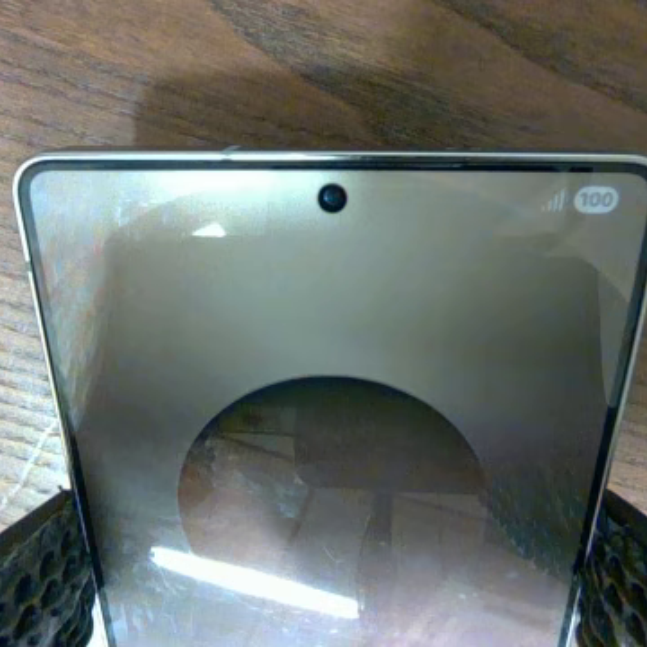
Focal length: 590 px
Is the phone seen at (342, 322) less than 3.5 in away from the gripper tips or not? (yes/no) Yes.
